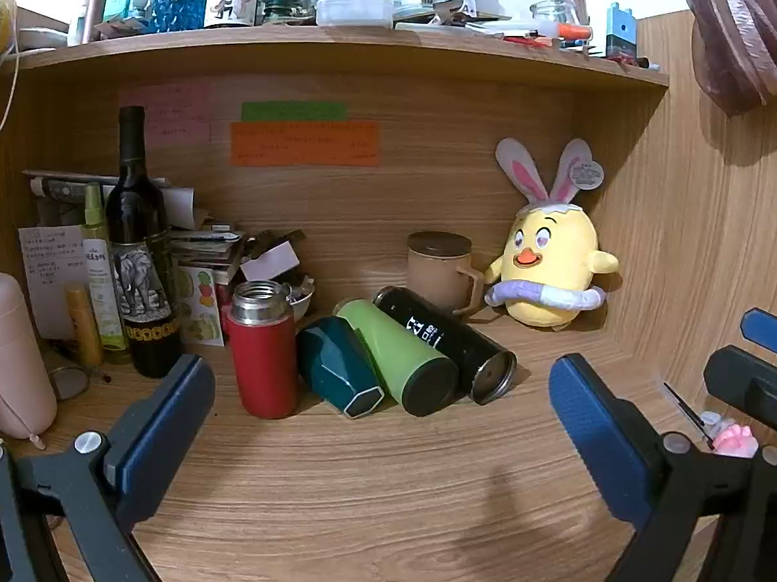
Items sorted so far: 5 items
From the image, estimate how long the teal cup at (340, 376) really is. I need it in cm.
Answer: 10.3
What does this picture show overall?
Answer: A robot gripper reaches toward a wooden desk nook holding bottles, cups, papers and a plush toy, with a cluttered shelf above.
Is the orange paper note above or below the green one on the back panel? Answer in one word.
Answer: Below
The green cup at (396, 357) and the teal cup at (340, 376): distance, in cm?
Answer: 5.8
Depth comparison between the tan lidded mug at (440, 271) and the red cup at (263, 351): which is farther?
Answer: tan lidded mug
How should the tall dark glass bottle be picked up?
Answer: Grip firmly, keep it upright
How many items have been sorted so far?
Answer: 5 items
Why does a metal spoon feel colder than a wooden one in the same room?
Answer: Metal conducts heat away from your hand faster than wood does.
